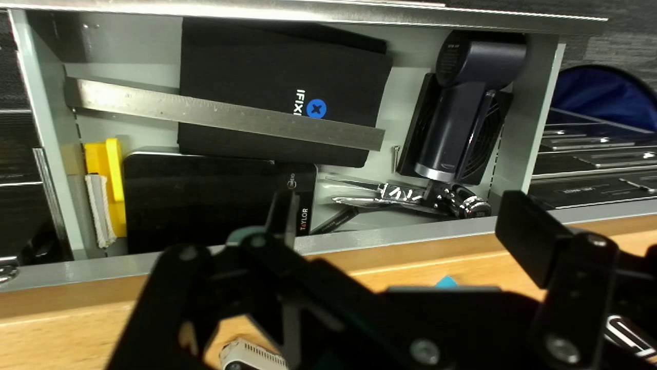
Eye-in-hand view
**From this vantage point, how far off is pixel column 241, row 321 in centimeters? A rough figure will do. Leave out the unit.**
32

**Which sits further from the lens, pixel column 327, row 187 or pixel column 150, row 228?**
pixel column 327, row 187

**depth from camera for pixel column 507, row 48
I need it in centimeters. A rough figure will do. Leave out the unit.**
40

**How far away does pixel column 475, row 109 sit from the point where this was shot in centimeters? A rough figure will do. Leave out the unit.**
43

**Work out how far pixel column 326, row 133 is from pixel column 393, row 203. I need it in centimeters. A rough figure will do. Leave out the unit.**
15

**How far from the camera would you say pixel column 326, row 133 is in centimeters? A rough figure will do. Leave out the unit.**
40

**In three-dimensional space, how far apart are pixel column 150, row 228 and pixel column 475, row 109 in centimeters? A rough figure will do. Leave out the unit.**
38

